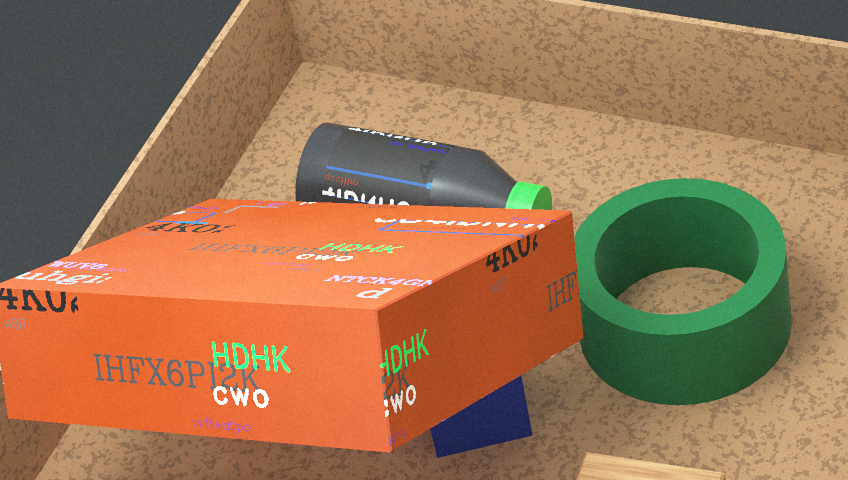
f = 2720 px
Q1. distance from camera to the spot at pixel <797, 203>? In meters, please. Leave out the unit.
A1. 1.33

Q2. Need to know if the box seen at <292, 320> is further from the camera than the spot at pixel <353, 136>.
A2. no

Q3. What's the camera depth reading for the spot at pixel <685, 327>? In meters, please. Leave out the unit.
A3. 1.22

Q4. Please tell me the depth of the spot at pixel <437, 428> as seen from the camera. In meters, please. Leave out the unit.
A4. 1.24

Q5. I want to know how far the spot at pixel <617, 22> is from the camera. In meters, please. Leave out the unit.
A5. 1.35

Q6. Could you check if the spot at pixel <814, 275> is closer to the camera than 0.7 m?
A6. no

Q7. Q: distance between the spot at pixel <797, 203> and the box seen at <292, 320>? In meters, please. Leave out the unit.
A7. 0.36

